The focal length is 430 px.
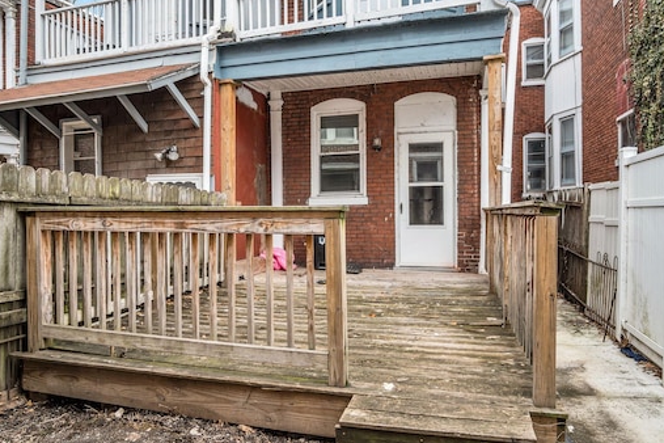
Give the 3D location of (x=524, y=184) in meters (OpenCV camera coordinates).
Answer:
(5.21, -1.02, 11.61)

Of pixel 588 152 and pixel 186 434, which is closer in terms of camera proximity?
pixel 186 434

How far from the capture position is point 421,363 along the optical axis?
2.72 m

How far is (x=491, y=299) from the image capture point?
4.38 meters

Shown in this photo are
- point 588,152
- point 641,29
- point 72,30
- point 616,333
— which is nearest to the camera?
point 616,333

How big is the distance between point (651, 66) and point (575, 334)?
4.04m

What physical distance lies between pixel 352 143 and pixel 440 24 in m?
2.34

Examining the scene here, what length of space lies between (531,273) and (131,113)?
5.86 m

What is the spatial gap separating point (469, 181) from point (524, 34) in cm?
771

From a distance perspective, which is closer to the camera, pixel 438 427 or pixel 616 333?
pixel 438 427

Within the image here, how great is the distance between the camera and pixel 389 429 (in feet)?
6.50

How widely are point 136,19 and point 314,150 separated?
3556mm

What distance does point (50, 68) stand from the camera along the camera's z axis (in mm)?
7095

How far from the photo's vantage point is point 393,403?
219 centimetres

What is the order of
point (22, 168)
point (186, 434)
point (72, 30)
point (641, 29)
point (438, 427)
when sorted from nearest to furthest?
point (438, 427), point (186, 434), point (22, 168), point (641, 29), point (72, 30)

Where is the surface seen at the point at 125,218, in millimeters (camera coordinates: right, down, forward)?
(-1349, -24, 2818)

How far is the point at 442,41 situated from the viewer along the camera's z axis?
5.30 metres

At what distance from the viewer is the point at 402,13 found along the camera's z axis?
535cm

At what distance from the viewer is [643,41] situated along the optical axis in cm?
606

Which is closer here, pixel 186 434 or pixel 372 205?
pixel 186 434

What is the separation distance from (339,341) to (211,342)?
79 cm

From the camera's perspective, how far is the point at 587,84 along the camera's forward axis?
356 inches

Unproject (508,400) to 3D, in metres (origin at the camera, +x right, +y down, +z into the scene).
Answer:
(0.88, 0.89, 2.18)
